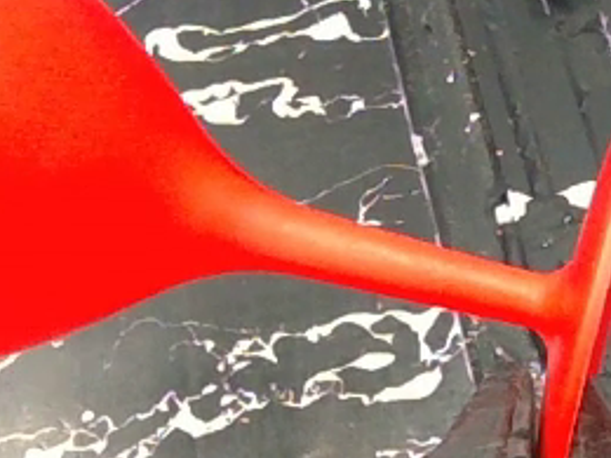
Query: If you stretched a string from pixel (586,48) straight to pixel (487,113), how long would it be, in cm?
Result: 5.4 cm
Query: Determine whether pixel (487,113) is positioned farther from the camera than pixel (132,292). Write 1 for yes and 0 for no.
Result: 1
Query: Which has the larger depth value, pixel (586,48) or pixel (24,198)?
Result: pixel (586,48)
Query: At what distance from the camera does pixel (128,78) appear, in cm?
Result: 15.0 cm
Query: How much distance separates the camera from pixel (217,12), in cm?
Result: 49.7 cm
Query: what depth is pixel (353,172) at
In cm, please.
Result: 43.7 cm
